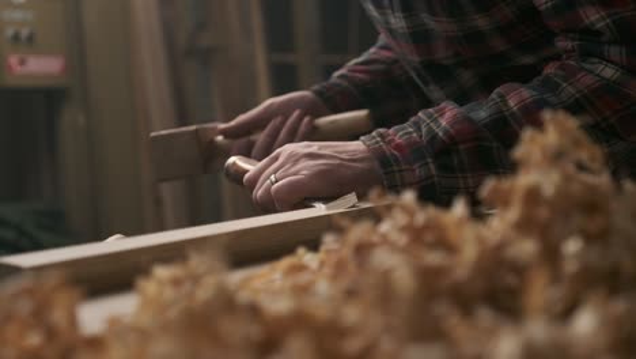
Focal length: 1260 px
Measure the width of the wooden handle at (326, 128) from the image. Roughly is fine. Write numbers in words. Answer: Three centimetres
